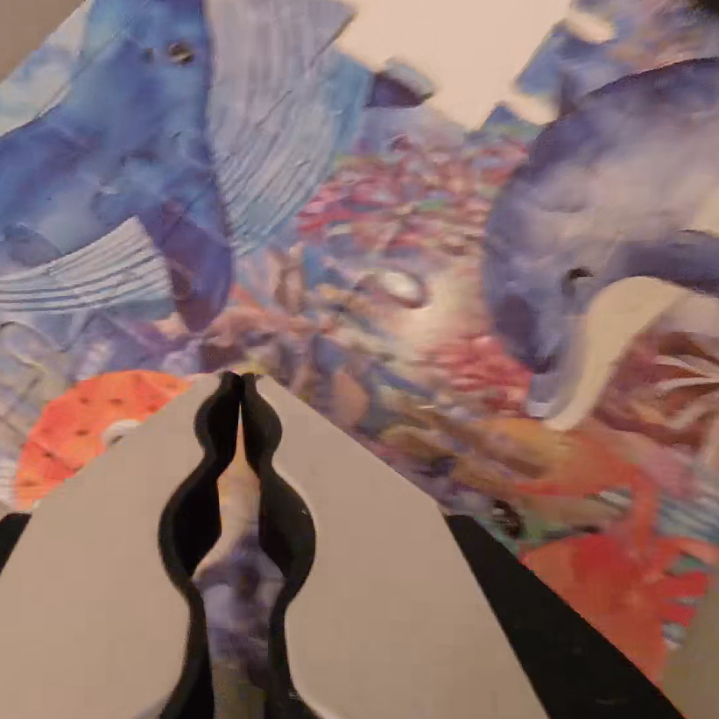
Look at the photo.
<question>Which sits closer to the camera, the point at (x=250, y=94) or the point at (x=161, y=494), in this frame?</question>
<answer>The point at (x=161, y=494).</answer>
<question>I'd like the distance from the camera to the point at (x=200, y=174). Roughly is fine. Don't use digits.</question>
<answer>Nineteen centimetres.</answer>
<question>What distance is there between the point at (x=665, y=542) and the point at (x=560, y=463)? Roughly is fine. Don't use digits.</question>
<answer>Three centimetres.</answer>
